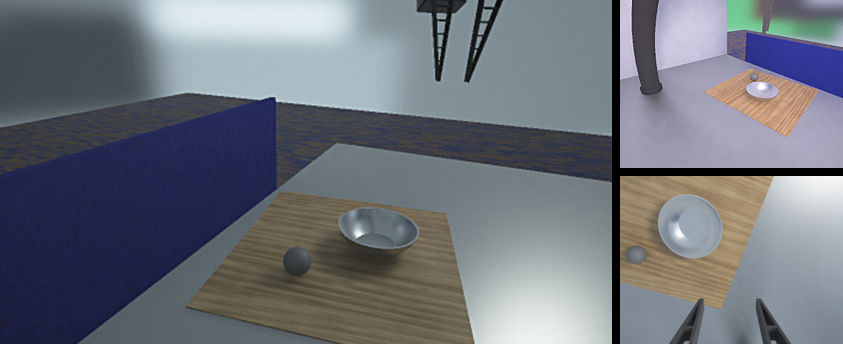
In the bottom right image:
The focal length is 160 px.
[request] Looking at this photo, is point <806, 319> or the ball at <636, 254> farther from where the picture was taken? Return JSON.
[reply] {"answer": "point <806, 319>"}
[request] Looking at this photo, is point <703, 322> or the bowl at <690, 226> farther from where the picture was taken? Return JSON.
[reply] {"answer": "point <703, 322>"}
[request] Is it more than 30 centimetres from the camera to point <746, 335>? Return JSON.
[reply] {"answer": true}
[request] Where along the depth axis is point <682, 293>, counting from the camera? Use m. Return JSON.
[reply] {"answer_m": 0.456}
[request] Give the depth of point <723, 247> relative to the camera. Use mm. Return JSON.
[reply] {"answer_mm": 400}
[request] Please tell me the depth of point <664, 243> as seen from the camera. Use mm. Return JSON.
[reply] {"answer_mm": 397}
